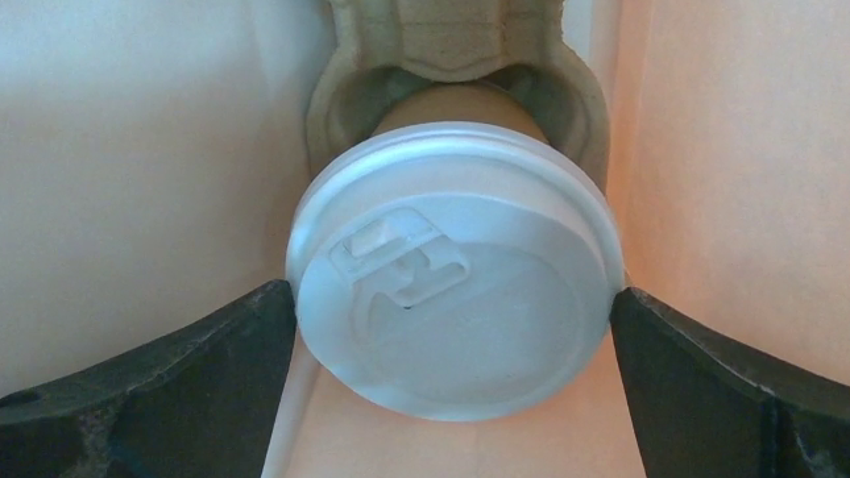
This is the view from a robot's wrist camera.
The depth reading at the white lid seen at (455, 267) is 0.136 m.
